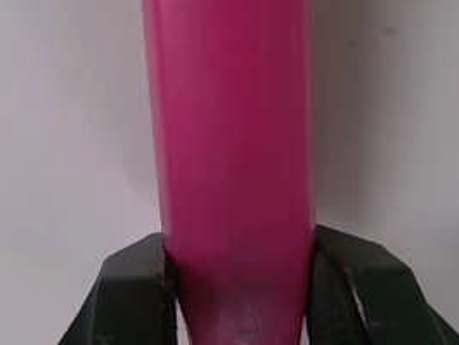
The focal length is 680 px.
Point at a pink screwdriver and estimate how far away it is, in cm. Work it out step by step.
Pixel: (220, 37)
Edges: (152, 119), (308, 117)
Size in the image = √((308 − 152)² + (119 − 117)²) = 156 px
Real size ≈ 1.9 cm
Distance = focal length × real size / size in the image = 680 × 1.9 / 156 = 8.3 cm
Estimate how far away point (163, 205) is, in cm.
8.8
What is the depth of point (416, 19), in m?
0.098
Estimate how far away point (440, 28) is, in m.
0.098
